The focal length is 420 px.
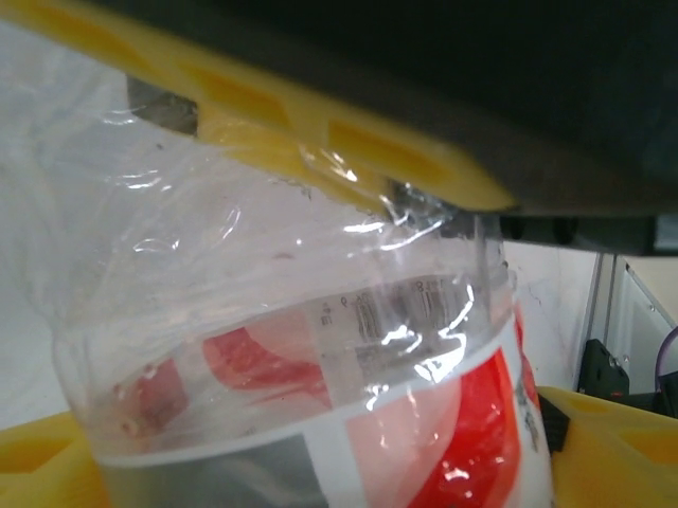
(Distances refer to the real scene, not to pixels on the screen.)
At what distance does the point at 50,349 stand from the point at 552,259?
0.48 metres

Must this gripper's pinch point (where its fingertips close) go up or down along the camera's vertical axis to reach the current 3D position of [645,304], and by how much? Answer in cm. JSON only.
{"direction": "down", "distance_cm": 3.9}

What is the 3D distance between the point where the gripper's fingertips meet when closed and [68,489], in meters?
0.05

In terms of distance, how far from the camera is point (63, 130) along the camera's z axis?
0.23m

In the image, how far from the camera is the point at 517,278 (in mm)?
427

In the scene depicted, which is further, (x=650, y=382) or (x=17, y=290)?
(x=650, y=382)

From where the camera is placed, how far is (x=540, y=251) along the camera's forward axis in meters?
0.48

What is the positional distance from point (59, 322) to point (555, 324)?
43.7 centimetres

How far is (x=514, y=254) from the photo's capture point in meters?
0.44

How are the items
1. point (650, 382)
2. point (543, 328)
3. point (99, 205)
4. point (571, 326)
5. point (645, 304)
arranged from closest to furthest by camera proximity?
point (99, 205) → point (543, 328) → point (571, 326) → point (650, 382) → point (645, 304)

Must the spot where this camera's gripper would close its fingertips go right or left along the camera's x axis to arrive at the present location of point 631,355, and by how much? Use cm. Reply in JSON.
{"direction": "right", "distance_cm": 36.4}

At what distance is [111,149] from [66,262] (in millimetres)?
71

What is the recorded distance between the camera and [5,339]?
0.18 metres

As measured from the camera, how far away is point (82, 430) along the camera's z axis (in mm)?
73

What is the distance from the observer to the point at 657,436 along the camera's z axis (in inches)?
2.73

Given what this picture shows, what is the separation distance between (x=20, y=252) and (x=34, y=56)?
0.392ft

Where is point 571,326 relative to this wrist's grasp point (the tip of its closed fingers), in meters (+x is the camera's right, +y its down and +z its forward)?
(0.253, 0.046, 0.361)

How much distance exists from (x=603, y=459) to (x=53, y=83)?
0.30m

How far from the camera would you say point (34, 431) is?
0.07 meters

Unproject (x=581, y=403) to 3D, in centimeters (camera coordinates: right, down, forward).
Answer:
(4.7, 3.0, 8.1)

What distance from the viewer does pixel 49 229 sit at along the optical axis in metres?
0.21

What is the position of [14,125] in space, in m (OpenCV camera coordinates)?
(-0.170, -0.067, 0.216)

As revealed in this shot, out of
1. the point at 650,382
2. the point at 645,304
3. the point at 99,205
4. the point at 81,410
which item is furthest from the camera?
the point at 645,304

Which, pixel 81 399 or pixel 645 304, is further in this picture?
pixel 645 304

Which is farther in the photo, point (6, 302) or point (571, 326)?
point (571, 326)

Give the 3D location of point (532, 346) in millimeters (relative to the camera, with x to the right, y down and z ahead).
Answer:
(186, 90, 399)

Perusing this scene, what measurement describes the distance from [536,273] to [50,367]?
43.8 cm
